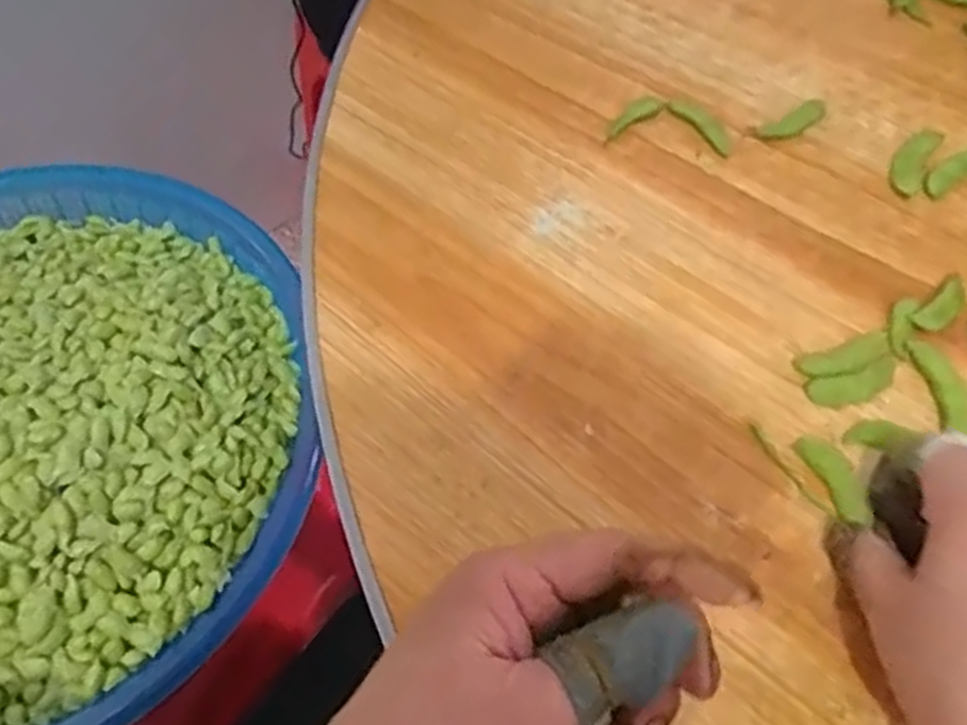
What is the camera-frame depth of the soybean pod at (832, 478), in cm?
33.0
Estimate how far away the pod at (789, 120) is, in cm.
44.2
